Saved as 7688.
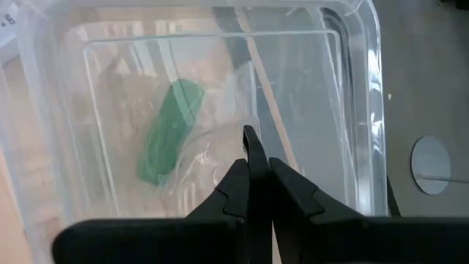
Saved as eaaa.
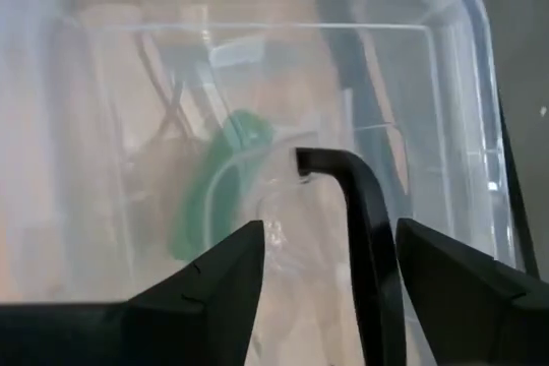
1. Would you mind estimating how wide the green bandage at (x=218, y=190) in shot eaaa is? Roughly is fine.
4 cm
